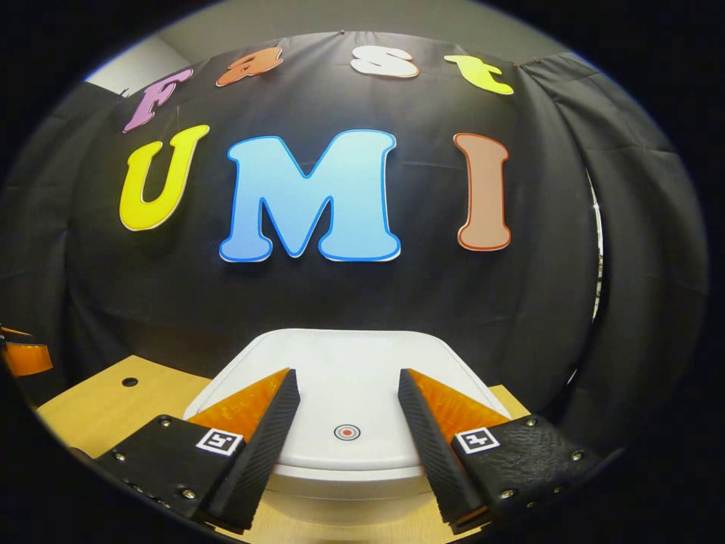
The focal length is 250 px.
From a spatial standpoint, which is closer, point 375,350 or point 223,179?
point 375,350

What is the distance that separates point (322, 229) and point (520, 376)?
64.8 centimetres

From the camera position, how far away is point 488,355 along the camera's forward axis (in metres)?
0.493

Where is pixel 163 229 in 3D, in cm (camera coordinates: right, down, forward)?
(-44.4, -11.5, 40.0)

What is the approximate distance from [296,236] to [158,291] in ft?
1.274

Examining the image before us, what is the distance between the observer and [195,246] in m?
0.411

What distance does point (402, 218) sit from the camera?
0.419m

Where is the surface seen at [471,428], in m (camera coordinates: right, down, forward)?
(0.048, 0.074, 0.074)

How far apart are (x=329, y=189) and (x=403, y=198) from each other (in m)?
0.133

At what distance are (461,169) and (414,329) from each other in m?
0.379

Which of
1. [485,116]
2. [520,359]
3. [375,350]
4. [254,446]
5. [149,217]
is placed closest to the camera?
[254,446]

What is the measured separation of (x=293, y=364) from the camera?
0.584ft

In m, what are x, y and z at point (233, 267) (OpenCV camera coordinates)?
(-0.248, -0.012, 0.421)

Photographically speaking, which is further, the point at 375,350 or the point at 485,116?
the point at 485,116

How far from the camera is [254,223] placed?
402 mm

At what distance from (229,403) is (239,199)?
422 millimetres

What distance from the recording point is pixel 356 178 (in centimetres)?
39.7

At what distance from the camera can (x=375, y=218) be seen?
405 mm

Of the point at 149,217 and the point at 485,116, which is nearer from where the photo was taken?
the point at 149,217

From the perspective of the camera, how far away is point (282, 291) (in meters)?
0.431

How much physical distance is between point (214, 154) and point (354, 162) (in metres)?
0.307

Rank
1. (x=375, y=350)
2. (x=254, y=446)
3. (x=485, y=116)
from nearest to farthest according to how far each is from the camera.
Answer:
(x=254, y=446), (x=375, y=350), (x=485, y=116)

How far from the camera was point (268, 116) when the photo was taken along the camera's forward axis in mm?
391
